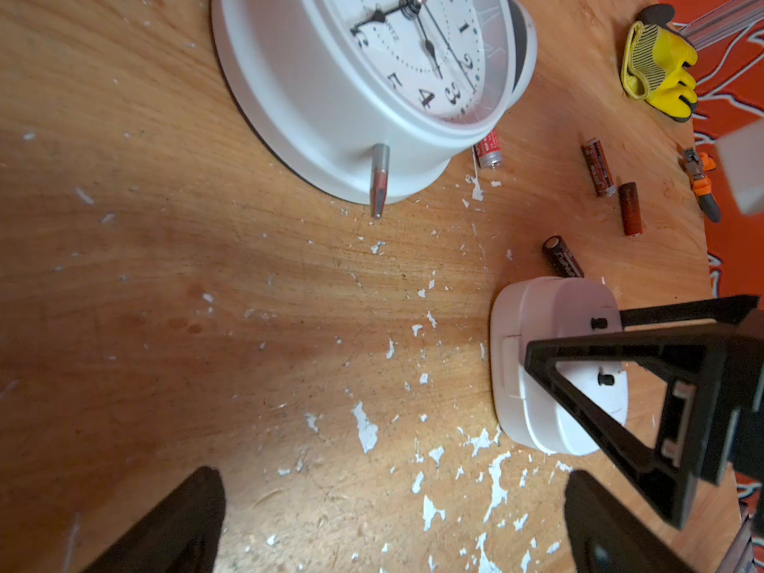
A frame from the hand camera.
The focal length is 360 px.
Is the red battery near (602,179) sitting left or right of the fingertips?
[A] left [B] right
B
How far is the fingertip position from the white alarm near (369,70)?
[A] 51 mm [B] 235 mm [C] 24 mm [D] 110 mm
D
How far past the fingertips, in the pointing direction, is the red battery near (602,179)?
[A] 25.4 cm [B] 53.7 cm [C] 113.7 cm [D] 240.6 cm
A
